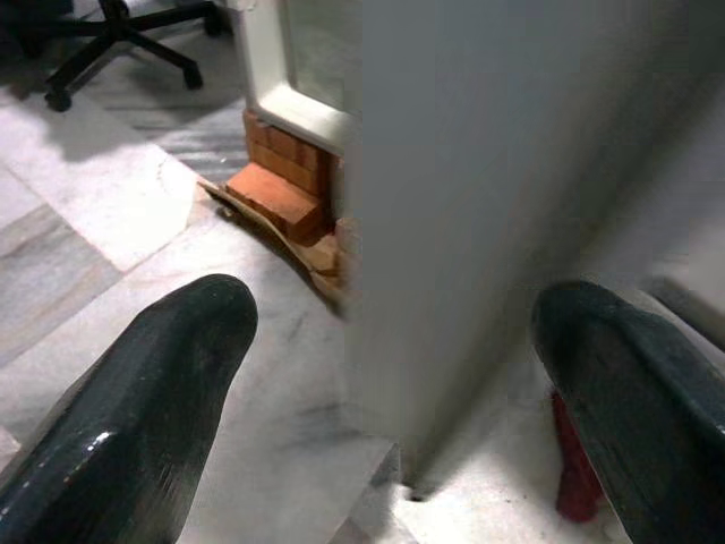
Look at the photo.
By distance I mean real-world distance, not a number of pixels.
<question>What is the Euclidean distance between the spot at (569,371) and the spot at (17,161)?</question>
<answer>1335 millimeters</answer>
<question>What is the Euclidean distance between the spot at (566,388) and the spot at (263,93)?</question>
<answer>875 millimeters</answer>
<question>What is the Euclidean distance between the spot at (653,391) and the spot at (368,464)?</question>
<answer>732 millimeters</answer>
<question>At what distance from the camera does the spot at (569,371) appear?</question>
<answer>87 millimeters</answer>
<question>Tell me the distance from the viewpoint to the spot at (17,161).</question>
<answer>1078 millimeters</answer>
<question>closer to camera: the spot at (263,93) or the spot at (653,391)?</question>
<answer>the spot at (653,391)</answer>
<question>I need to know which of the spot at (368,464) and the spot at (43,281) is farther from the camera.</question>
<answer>the spot at (43,281)</answer>
